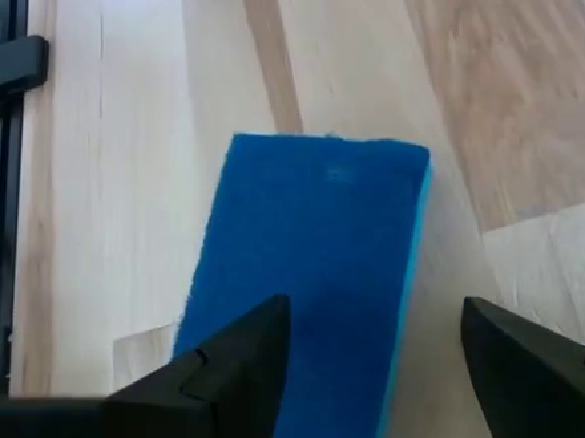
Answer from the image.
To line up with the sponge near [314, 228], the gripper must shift left.
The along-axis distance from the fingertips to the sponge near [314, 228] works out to 1.9 centimetres.
